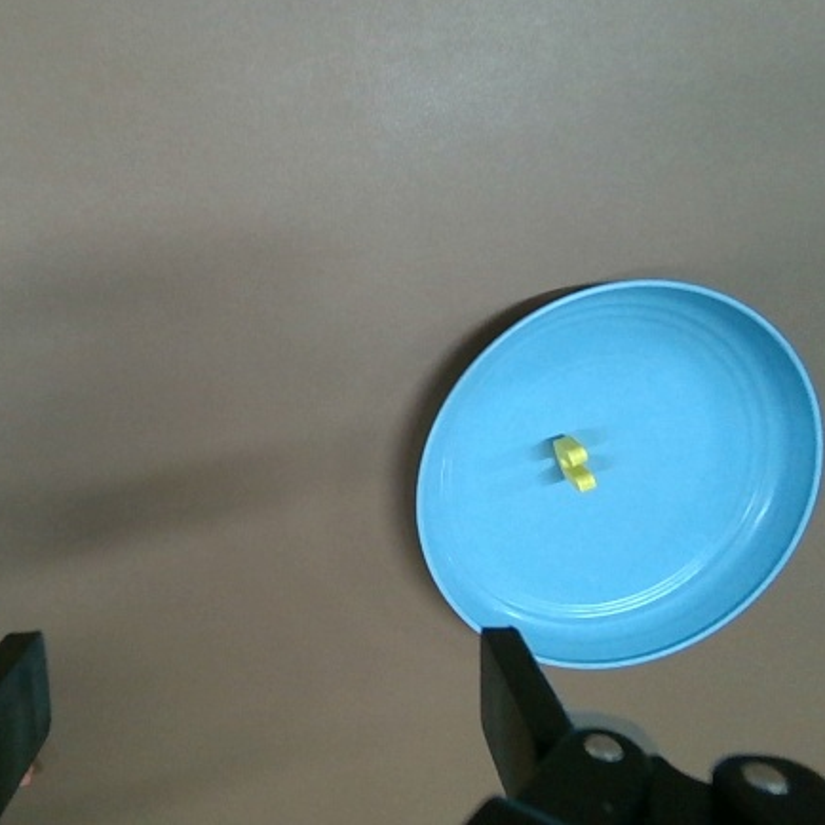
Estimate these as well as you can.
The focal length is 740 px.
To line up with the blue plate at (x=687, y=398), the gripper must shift right.
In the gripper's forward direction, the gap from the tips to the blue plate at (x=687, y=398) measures 19.7 centimetres.
